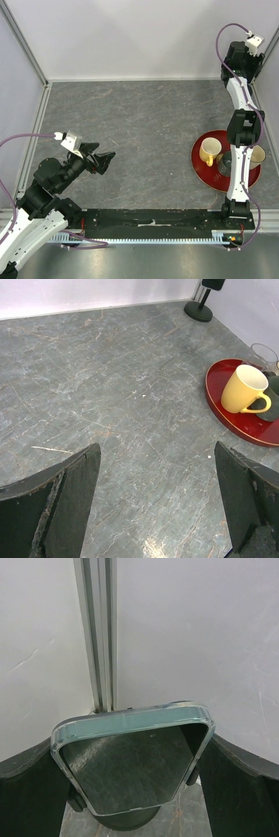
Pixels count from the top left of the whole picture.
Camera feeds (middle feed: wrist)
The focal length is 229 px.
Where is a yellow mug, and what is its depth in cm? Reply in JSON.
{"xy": [242, 389], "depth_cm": 50.7}
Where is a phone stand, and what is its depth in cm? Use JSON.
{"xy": [198, 311], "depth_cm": 84.7}
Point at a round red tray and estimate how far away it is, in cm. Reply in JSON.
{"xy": [215, 378], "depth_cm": 64.4}
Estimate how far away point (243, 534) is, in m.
0.100
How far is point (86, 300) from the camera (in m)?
0.682
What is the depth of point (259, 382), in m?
0.519
